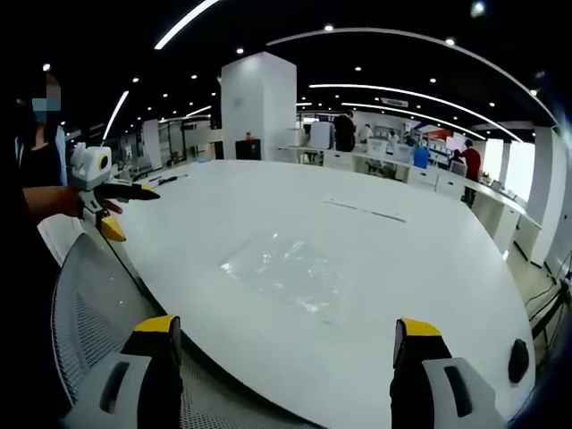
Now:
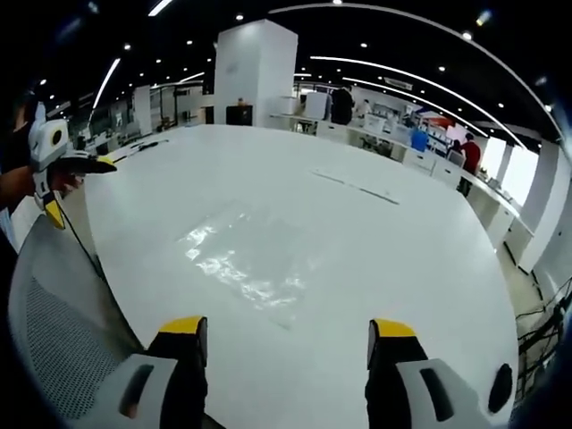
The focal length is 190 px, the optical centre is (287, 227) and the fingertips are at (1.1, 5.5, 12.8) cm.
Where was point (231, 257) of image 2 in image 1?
[270, 276]
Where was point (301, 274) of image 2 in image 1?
[332, 286]
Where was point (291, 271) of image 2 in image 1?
[324, 284]
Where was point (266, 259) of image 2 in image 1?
[301, 276]
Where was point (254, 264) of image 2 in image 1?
[291, 280]
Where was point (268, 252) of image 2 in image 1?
[301, 270]
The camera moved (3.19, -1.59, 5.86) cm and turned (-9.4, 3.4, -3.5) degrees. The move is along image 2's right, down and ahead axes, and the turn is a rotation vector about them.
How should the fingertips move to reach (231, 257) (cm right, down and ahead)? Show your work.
Match in image 1: (270, 276)
Lens distortion: too large to triangulate
Depth by eye ≈ 27.7 cm
Right of the camera ≈ -8.5 cm
Down from the camera ≈ 4.6 cm
Offset = (right, down, depth) - fingertips = (-8.5, 4.6, 27.7) - (1.1, 5.5, 12.8) = (-9.6, -0.9, 14.9) cm
Between the fingers? no
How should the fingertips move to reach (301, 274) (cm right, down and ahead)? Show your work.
Match in image 1: (332, 286)
Lens distortion: too large to triangulate
Depth by eye ≈ 26.4 cm
Right of the camera ≈ 2.1 cm
Down from the camera ≈ 6.7 cm
Offset = (right, down, depth) - fingertips = (2.1, 6.7, 26.4) - (1.1, 5.5, 12.8) = (1.0, 1.2, 13.6) cm
Between the fingers? no
